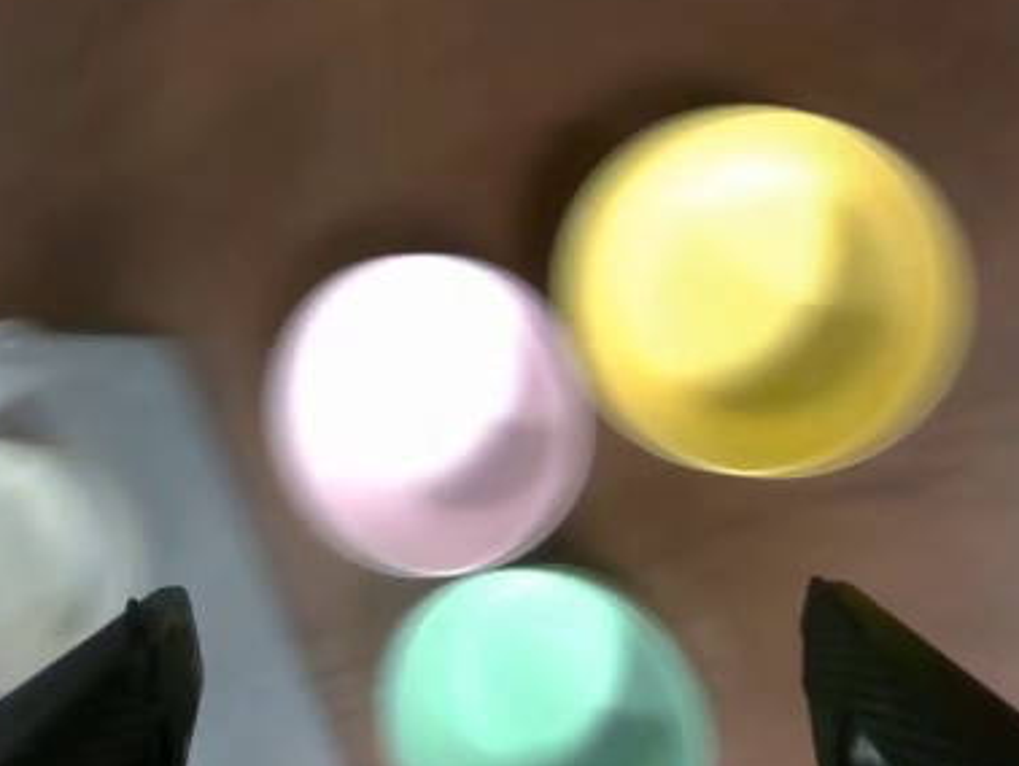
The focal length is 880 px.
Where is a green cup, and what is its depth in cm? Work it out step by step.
Position in the image: (545, 705)
Endpoints: (381, 685), (699, 685)
Span in the image = 699 - 381 = 318 px
Physical span ≈ 12.3 cm
Distance from the camera = focal length · physical span / span in the image = 880 · 12.3 / 318 = 34.0 cm
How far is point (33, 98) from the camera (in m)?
0.45
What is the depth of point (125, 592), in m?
0.43
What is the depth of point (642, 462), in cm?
34.4
